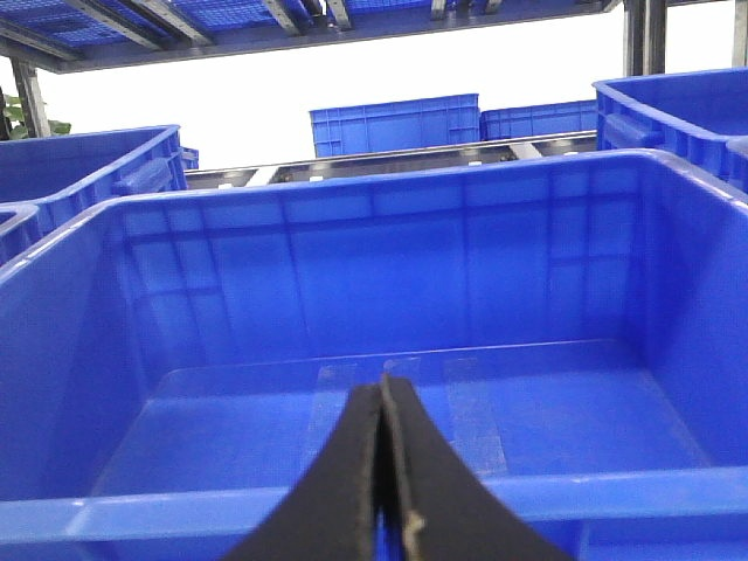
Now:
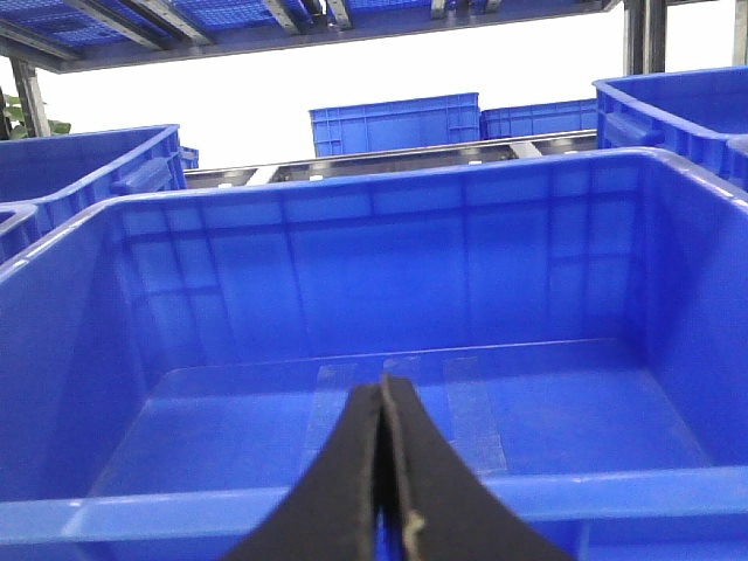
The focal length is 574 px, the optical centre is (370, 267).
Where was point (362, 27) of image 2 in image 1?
[362, 28]
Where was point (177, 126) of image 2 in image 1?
[177, 127]
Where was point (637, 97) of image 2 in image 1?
[637, 98]
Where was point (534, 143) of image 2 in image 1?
[534, 144]
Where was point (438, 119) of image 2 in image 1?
[439, 120]
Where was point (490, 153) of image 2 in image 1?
[490, 154]
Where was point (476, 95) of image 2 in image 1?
[476, 96]
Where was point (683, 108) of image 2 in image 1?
[682, 109]
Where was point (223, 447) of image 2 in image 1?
[224, 447]
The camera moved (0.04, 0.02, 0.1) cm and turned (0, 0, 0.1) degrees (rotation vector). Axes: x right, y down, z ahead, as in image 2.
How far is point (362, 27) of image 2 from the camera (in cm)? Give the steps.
Match in image 1: (362, 28)
Lens distortion: small
With the camera's turn undone = (362, 28) rotated by (0, 0, -0.1) degrees = (362, 28)
Parallax in y = 28 - 27 = 1 px, too small to triangulate
Estimated depth ≈ 205.4 cm
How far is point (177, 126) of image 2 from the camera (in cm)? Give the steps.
Match in image 1: (177, 127)
Lens distortion: small
With the camera's turn undone = (177, 127) rotated by (0, 0, -0.1) degrees = (177, 127)
Parallax in y = 127 - 126 = 1 px, too small to triangulate
Estimated depth ≈ 75.1 cm
